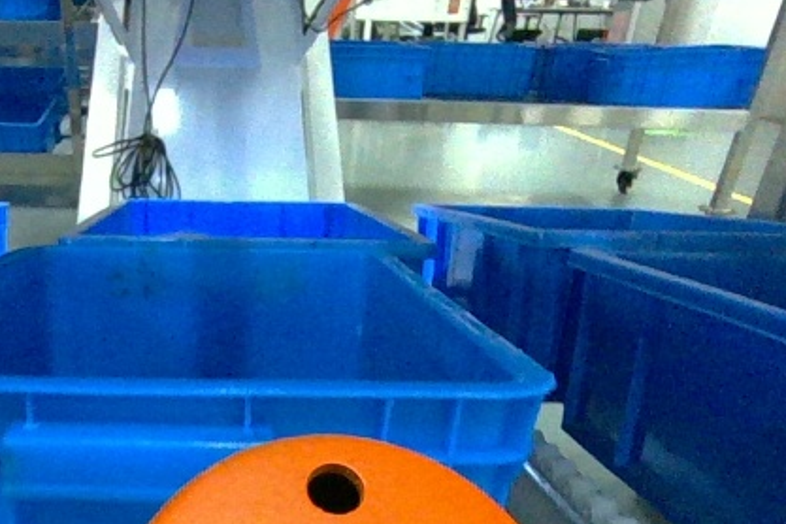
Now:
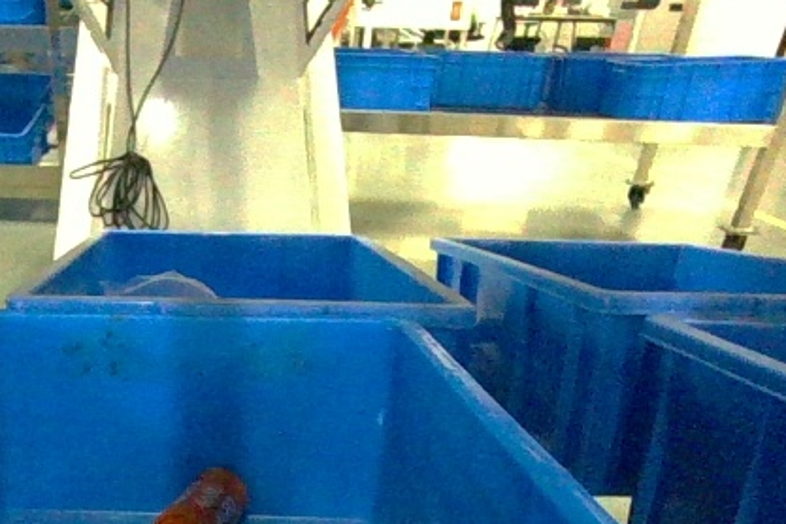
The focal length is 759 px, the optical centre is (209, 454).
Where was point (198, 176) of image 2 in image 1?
[207, 155]
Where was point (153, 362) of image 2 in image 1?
[177, 286]
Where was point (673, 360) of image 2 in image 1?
[591, 281]
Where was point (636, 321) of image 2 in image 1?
[563, 253]
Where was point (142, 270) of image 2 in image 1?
[161, 227]
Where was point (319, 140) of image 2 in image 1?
[315, 122]
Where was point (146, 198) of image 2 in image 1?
[160, 174]
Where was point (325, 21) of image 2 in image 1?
[320, 14]
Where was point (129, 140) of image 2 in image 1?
[145, 123]
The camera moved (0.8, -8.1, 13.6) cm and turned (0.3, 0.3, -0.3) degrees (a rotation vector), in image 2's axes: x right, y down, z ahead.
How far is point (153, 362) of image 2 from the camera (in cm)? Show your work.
In image 1: (177, 286)
Lens distortion: small
Without the rotation = (177, 286) rotated by (-0.3, -0.3, 0.3) degrees = (174, 290)
Parallax in y = 290 - 362 = -72 px
Pixels from centre = 290 - 454 = -164 px
Depth = (focal length * move down - pixels from centre * move ahead) / parallax = (759 * (-8.1) - (-164) * 13.6) / (-72) = (-6147.9 - (-2230.4)) / (-72) = -3917.5 / (-72) = 54.4 cm
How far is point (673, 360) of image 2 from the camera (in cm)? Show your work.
In image 1: (591, 281)
Lens distortion: small
Without the rotation = (591, 281) rotated by (-0.3, -0.3, 0.3) degrees = (586, 288)
Parallax in x = 586 - 673 = -87 px
Pixels from centre = 586 - 209 = 377 px
Depth = (focal length * move right - pixels from centre * move ahead) / parallax = (759 * 0.8 - 377 * 13.6) / (-87) = (607.2 - 5127.2) / (-87) = -4520 / (-87) = 52.0 cm
